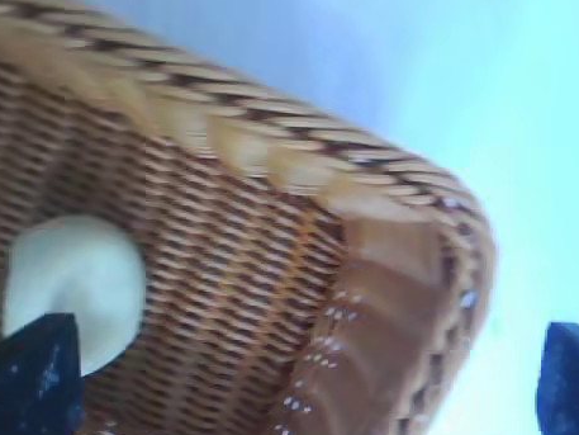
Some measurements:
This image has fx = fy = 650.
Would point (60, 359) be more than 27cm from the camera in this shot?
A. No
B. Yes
A
